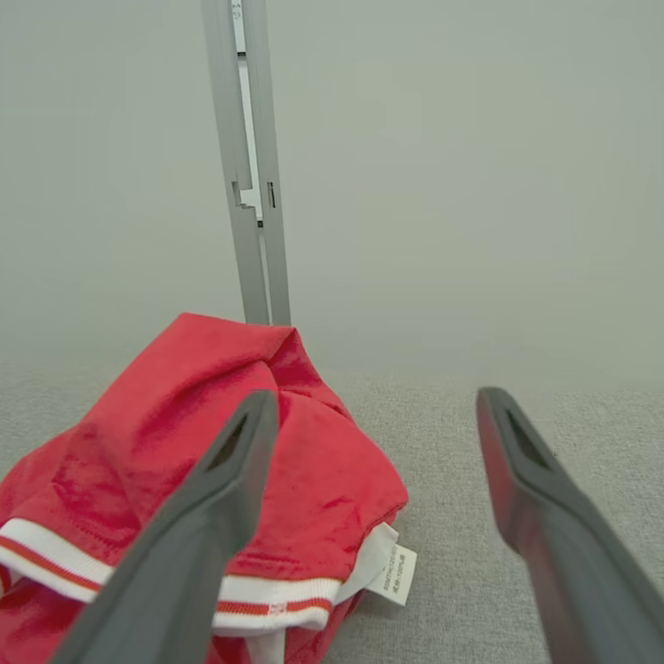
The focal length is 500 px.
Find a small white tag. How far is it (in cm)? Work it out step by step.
Pixel: (392, 582)
Edges: (385, 596), (408, 549)
Apparent size = √((408 − 385)² + (596 − 549)²) = 52 px
Physical size ≈ 2.7 cm
Distance = focal length × physical size ÷ apparent size = 500 × 2.7 ÷ 52 = 26.0 cm
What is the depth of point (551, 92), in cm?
63.7
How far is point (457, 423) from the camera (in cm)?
38.2
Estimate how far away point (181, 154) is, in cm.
71.1
